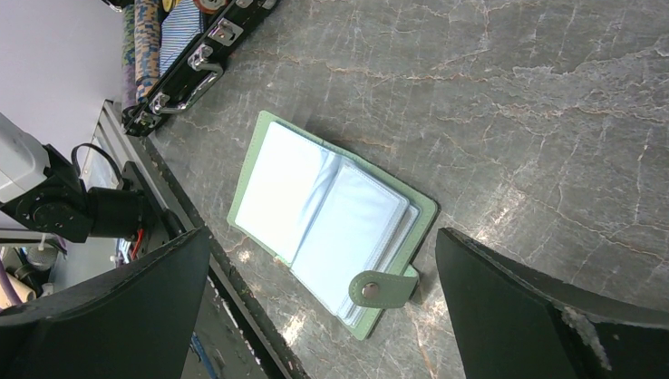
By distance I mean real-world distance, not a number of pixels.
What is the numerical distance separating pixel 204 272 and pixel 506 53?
195mm

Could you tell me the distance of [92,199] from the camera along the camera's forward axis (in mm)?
448

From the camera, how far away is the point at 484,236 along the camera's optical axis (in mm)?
215

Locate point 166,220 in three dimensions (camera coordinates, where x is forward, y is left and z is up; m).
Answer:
(0.466, 0.203, -0.038)

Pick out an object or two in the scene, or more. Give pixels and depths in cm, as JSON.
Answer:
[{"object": "holder", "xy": [323, 244], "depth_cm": 27.7}]

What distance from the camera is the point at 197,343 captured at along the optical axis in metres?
0.386

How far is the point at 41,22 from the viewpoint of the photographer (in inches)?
23.03

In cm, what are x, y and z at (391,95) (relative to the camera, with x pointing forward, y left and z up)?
(27.0, -3.9, 6.4)

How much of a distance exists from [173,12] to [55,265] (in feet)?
1.914

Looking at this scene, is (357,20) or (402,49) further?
(357,20)

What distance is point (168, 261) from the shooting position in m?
0.110

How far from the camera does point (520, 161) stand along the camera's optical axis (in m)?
0.207

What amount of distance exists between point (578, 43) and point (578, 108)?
33 millimetres

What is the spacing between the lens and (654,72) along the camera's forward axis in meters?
0.175

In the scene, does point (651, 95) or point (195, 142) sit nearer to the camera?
point (651, 95)

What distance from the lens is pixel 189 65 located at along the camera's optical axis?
412 mm

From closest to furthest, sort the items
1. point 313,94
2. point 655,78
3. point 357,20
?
1. point 655,78
2. point 357,20
3. point 313,94

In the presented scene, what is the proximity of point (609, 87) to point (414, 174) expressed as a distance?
108mm
